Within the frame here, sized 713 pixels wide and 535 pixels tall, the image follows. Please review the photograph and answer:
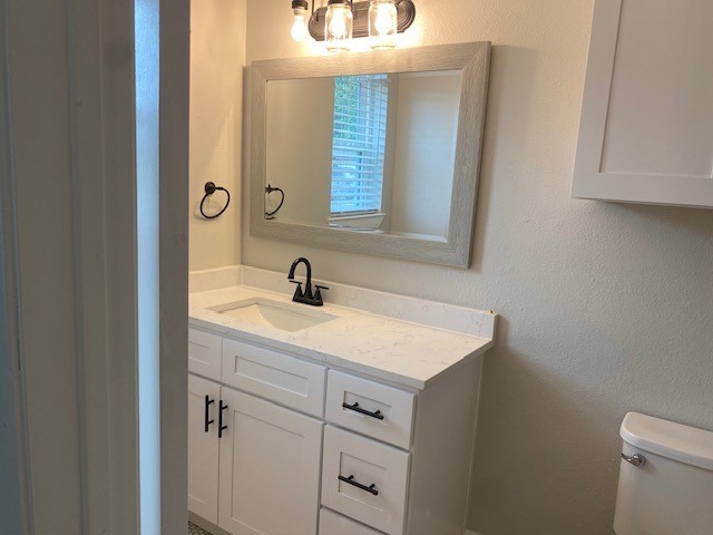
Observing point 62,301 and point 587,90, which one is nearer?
point 62,301

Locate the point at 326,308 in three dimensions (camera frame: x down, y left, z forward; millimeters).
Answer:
(165, 120, 2131)

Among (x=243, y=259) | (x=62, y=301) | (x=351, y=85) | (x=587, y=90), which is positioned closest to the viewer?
(x=62, y=301)

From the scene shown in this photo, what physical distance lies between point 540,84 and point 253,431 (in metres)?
1.48

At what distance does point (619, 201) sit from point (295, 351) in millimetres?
1016

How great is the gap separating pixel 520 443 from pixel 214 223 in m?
1.53

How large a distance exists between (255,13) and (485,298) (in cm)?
153

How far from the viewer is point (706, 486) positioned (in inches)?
53.8

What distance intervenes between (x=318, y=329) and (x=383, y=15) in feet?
3.67

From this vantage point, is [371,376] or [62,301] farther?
[371,376]

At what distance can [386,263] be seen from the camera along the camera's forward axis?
80.7 inches

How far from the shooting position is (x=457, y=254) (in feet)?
6.10

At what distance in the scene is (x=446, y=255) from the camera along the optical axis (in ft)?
6.18

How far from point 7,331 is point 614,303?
1.63m

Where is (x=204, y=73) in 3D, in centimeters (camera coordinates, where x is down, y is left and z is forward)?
(-79, 62, 214)

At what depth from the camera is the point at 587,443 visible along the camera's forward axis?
1.71m

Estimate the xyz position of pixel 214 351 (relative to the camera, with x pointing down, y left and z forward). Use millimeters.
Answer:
(298, 503, 1858)

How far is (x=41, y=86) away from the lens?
35 centimetres

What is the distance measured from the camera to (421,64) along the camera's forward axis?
185 cm

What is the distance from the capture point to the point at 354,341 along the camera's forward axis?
1.71 m

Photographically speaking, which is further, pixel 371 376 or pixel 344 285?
pixel 344 285

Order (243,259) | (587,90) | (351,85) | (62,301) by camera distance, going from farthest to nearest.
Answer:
(243,259) > (351,85) > (587,90) > (62,301)

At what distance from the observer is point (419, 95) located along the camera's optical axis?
1.88m
